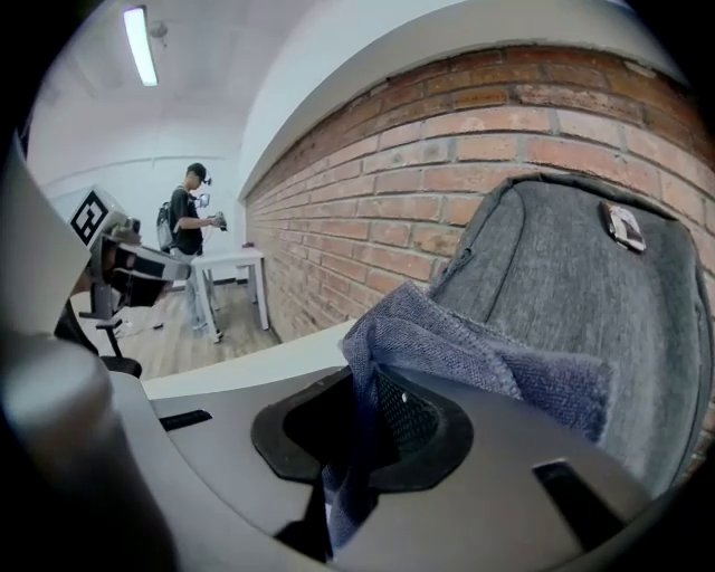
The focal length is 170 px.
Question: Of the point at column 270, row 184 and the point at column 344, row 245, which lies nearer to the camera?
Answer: the point at column 344, row 245

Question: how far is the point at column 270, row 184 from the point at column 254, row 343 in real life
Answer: 1360 mm

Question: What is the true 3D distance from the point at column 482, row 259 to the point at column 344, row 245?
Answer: 423 mm

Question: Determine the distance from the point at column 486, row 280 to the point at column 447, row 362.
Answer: 62 mm

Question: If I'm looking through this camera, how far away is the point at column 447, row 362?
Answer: 87 mm

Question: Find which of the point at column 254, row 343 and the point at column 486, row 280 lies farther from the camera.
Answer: the point at column 254, row 343

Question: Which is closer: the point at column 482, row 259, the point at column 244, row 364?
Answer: the point at column 482, row 259

